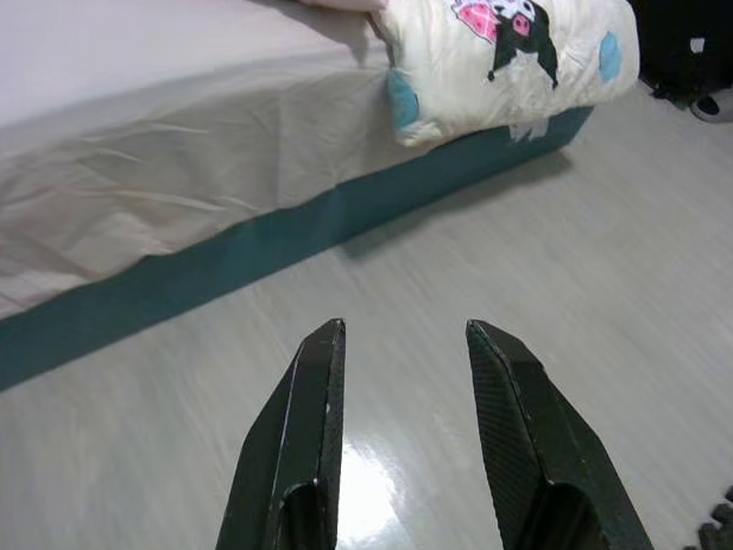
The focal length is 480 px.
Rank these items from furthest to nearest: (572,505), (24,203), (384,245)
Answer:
(384,245), (24,203), (572,505)

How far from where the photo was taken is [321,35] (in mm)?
674

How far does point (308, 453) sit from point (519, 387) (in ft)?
0.122

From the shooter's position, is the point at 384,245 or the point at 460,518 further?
the point at 384,245

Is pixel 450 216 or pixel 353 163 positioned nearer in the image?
pixel 353 163

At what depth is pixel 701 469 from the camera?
0.877m

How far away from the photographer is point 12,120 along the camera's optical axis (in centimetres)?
52.0

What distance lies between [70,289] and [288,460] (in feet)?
2.496

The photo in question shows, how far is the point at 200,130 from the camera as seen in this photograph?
627 mm

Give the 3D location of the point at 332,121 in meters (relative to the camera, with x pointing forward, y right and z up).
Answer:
(0.736, -0.053, 0.234)

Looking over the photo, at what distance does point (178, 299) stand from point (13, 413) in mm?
307

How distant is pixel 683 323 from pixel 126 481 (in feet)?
3.703

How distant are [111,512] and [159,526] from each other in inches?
3.06

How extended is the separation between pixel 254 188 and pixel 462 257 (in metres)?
0.509

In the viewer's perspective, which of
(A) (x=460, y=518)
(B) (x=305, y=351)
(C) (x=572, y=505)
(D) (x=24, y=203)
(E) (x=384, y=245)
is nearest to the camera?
(C) (x=572, y=505)

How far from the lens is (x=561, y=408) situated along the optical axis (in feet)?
0.259

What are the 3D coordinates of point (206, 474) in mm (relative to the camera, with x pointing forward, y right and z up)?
(774, -258, -321)

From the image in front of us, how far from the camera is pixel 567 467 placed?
0.069m

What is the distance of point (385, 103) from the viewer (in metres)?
0.768

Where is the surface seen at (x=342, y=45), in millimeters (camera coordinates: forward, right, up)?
(681, -34, 325)

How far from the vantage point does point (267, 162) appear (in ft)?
2.381

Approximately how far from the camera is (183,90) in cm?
59.1
